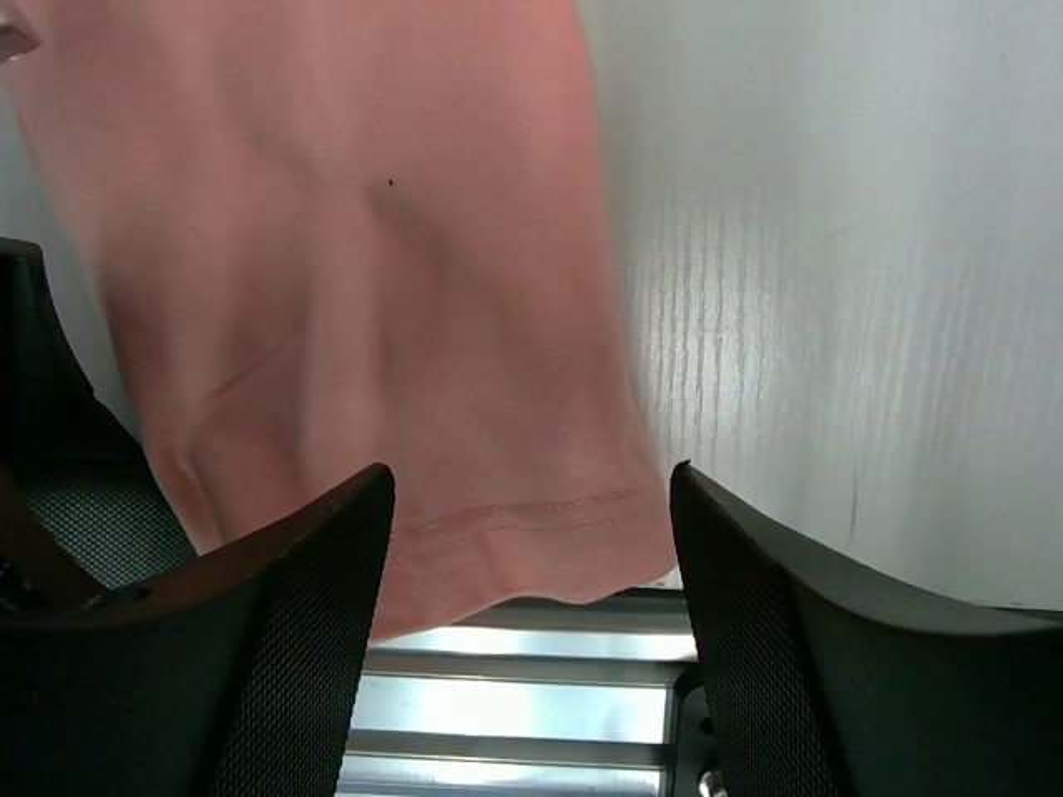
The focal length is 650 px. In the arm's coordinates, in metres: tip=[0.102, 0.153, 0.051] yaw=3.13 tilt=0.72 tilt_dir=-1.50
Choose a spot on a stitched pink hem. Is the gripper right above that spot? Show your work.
Stitched pink hem: at (515, 523)
Where the gripper would land: (545, 437)
Gap right in the picture ≈ -0.009 m
Gap up in the picture ≈ -0.027 m
Picture right, in the arm's axes = (cos(yaw), sin(yaw)) = (cos(3.13), sin(3.13)) = (-1.000, 0.012)
Picture up, in the arm's axes = (-sin(yaw), cos(yaw)) = (-0.012, -1.000)
Move = gap right × picture right + gap up × picture up = -0.009 × (-1.000, 0.012) + (-0.027) × (-0.012, -1.000) = (0.009, 0.027) m
Target = tip + move = (0.102, 0.153) + (0.009, 0.027) = (0.111, 0.180) m
Length of the move = √(0.009² + 0.027²) = 0.028 m
Lined up (within 0.02 m)? 0.028 ≥ 0.02, so no
